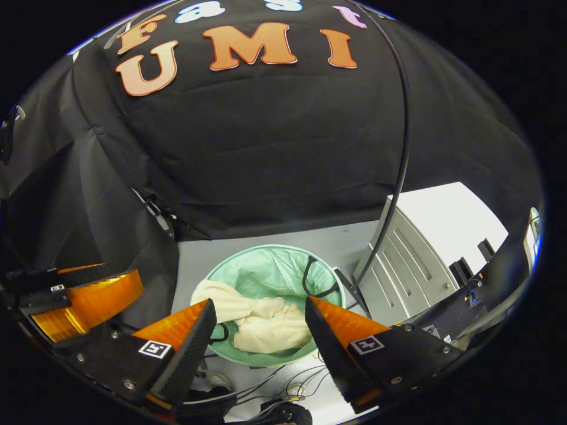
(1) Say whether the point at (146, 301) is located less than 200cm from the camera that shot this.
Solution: yep
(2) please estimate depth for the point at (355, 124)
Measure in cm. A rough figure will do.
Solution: approx. 79cm
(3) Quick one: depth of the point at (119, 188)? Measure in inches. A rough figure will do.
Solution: approx. 27in
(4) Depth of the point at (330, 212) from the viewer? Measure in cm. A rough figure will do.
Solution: approx. 112cm
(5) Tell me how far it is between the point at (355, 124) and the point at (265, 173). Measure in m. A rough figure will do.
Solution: approx. 0.54m
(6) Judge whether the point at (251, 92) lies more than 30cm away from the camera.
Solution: yep
